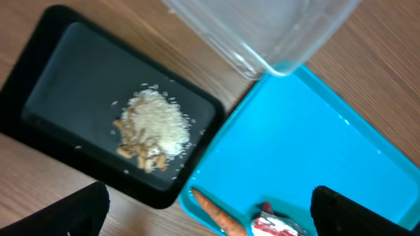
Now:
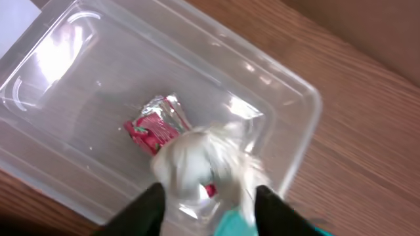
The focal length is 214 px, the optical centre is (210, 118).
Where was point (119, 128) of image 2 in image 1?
out of view
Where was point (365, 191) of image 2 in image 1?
[379, 82]
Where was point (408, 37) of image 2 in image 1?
out of view
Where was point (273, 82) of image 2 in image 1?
out of view
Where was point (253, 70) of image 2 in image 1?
out of view
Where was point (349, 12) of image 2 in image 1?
out of view
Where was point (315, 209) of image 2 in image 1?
[336, 85]
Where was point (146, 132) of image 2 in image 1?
out of view
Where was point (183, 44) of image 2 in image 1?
out of view
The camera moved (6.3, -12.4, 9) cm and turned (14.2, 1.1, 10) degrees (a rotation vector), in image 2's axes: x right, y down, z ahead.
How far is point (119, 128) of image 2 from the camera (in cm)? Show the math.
Match in image 1: out of view, so can't triangulate
Depth ≈ 26.3 cm
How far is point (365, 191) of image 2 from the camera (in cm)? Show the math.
Match in image 1: (379, 82)
Lens distortion: small
With the camera's turn undone = (379, 82) rotated by (-14.2, -1.1, -10) degrees = (364, 108)
Disparity in y = 108 − 191 = -83 px
Pixels from centre = 108 − 118 = -10 px
Depth = (focal length × move down − pixels from centre × move ahead) ÷ disparity = (214 × (-12.4) − (-10) × 9) ÷ (-83) = (-2653.6 − (-90)) ÷ (-83) = -2563.6 ÷ (-83) = 30.9 cm
